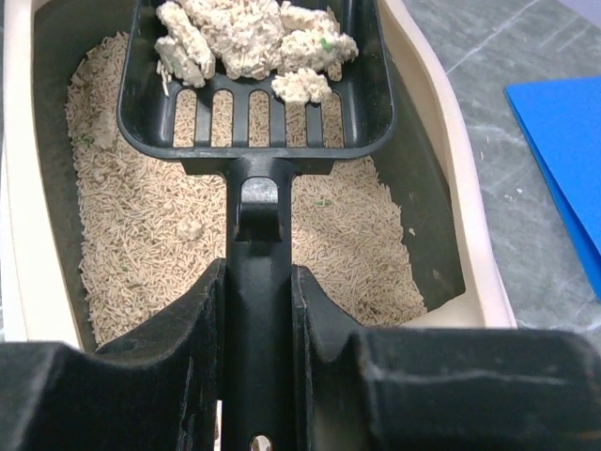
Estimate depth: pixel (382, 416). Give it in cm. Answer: around 3.2 centimeters
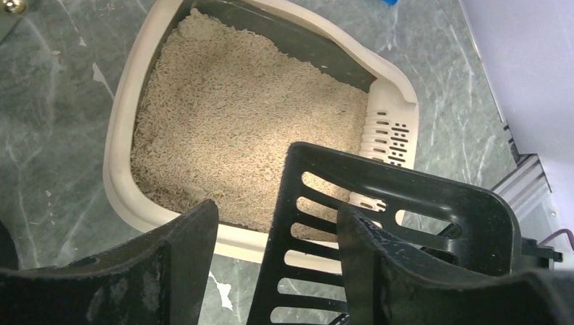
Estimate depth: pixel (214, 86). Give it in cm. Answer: around 37.7 centimeters
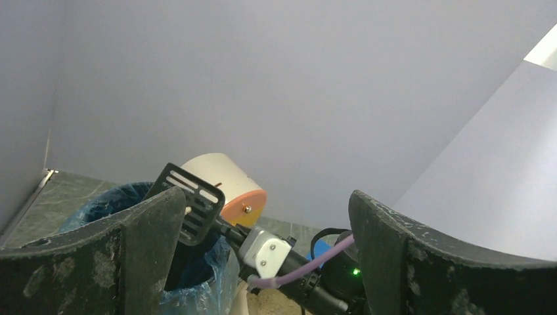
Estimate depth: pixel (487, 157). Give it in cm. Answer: around 90.3 centimeters
